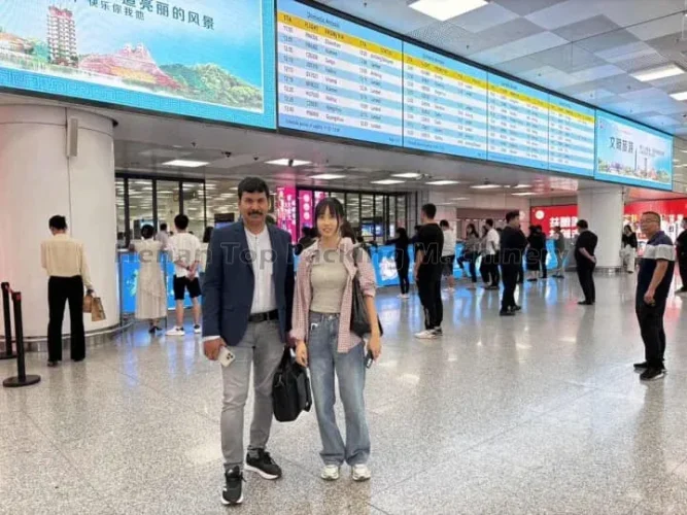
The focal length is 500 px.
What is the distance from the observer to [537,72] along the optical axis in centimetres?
891

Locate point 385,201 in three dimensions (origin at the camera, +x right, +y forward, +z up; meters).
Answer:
(1.66, 19.69, 2.21)

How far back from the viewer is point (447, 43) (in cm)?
757

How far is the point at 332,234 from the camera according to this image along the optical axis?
2502mm

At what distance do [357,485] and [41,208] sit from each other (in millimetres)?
4711

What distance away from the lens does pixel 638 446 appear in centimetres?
291

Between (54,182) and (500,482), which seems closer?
(500,482)

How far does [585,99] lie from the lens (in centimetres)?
1066

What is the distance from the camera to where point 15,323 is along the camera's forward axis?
4.33 metres

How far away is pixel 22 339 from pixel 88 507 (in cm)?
262

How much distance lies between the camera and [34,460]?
2820 millimetres

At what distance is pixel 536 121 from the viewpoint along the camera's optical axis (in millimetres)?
9578

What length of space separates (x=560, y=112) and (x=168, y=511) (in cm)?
1034

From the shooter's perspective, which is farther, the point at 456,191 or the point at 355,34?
the point at 456,191

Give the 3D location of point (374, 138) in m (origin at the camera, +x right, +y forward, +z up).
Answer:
(0.43, 7.02, 1.67)

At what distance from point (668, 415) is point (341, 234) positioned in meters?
2.65

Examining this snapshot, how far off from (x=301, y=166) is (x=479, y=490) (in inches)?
390

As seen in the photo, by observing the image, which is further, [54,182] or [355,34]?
[355,34]

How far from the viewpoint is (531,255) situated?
1280 centimetres

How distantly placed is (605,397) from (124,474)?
3.36m

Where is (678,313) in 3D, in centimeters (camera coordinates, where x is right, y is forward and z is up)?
(515, 768, -86)

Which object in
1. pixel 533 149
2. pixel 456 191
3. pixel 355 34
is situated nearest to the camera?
pixel 355 34

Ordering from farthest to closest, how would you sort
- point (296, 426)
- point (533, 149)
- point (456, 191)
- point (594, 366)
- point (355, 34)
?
1. point (456, 191)
2. point (533, 149)
3. point (355, 34)
4. point (594, 366)
5. point (296, 426)
